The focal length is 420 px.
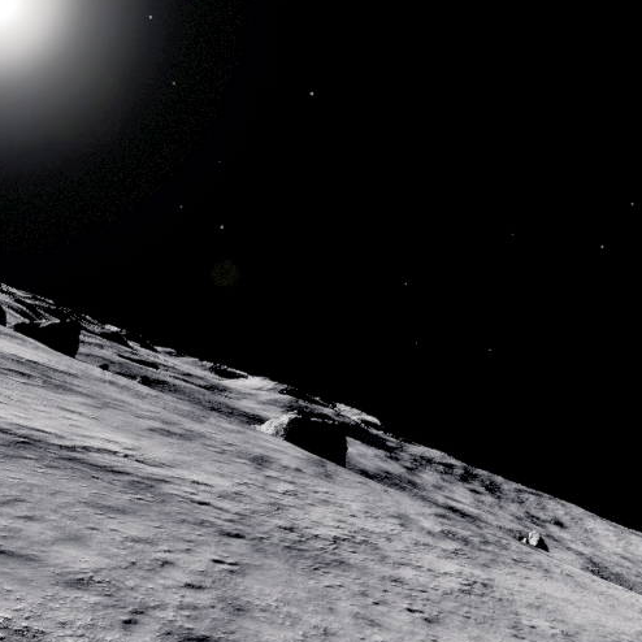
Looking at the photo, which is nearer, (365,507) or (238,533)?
(238,533)

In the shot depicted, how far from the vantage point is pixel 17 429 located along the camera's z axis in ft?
50.5

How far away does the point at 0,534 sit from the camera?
768 centimetres

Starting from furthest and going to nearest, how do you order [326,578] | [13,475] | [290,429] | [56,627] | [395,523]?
[290,429] > [395,523] > [326,578] > [13,475] > [56,627]

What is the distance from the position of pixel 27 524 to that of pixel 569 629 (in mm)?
21247

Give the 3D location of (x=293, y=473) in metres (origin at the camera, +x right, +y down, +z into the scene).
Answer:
(-2.37, 12.41, 32.18)

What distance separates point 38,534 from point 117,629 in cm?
340

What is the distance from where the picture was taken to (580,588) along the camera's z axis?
2801 cm

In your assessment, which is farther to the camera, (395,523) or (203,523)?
(395,523)

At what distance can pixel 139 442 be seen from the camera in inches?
866

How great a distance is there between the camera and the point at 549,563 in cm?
3452

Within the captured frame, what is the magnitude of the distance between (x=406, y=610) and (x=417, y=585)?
350 centimetres

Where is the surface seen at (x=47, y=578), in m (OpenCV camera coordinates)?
(-5.04, 4.78, 6.90)

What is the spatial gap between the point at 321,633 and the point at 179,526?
5320mm

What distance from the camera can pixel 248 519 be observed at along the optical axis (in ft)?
51.5

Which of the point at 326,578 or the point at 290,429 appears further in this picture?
the point at 290,429

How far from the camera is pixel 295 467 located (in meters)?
35.9

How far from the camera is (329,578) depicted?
12690 millimetres

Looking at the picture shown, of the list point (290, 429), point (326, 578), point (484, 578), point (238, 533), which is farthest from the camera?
point (290, 429)

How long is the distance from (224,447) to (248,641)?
25.5 meters

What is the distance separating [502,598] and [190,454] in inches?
697

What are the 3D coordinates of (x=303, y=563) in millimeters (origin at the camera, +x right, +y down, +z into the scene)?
(-631, 8105, 13164)

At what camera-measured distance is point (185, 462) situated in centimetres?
2154
